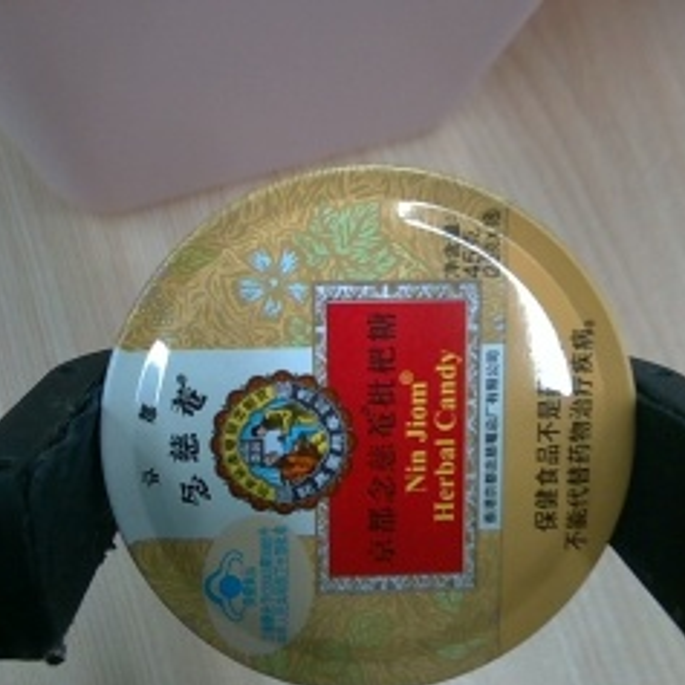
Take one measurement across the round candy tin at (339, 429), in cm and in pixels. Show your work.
Physical span: about 6.8 cm
Edges: (102, 429), (631, 429)
Apparent span = 631 - 102 = 529 px
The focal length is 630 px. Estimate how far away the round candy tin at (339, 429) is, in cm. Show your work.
Depth = focal length * physical span / apparent span = 630 * 6.8 / 529 = 8.1 cm
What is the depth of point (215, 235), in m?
0.08
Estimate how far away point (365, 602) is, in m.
0.08
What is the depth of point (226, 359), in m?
0.08
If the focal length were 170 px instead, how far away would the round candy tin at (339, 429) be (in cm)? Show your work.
Depth = focal length * physical span / apparent span = 170 * 6.8 / 529 = 2.2 cm
